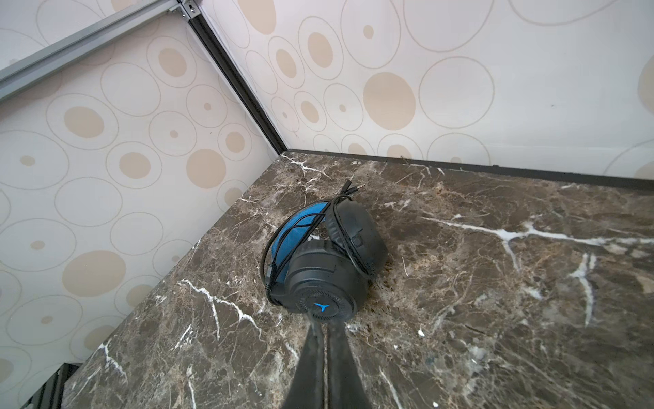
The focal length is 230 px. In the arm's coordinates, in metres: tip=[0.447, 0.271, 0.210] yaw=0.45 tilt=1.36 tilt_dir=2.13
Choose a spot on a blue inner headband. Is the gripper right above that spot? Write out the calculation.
Blue inner headband: at (290, 235)
Where the gripper would land: below the picture
Gap right in the picture ≈ -0.141 m
Gap up in the picture ≈ 0.232 m
Picture right, in the arm's axes = (cos(yaw), sin(yaw)) = (cos(0.45), sin(0.45)) = (0.900, 0.435)
Picture up, in the arm's axes = (-sin(yaw), cos(yaw)) = (-0.435, 0.900)
Move = gap right × picture right + gap up × picture up = -0.141 × (0.900, 0.435) + 0.232 × (-0.435, 0.900) = (-0.228, 0.147) m
Goal = tip + move = (0.447, 0.271) + (-0.228, 0.147) = (0.219, 0.418) m
Distance to move = √((-0.228)² + 0.147²) = 0.271 m
Lined up (within 0.02 m)? 0.271 ≥ 0.02, so no
